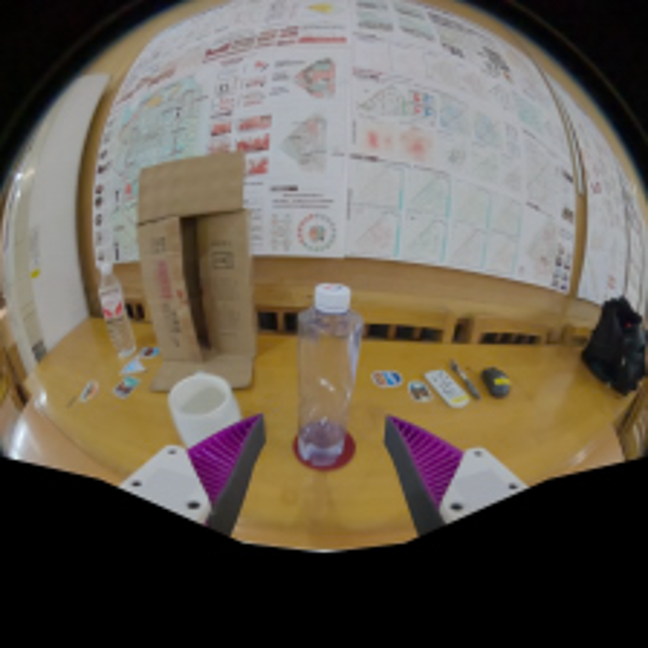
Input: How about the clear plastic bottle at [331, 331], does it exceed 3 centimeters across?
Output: Yep
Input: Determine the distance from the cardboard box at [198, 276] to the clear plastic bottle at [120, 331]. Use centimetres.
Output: Roughly 24.4 centimeters
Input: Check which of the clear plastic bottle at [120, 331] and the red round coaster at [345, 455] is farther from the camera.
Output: The clear plastic bottle
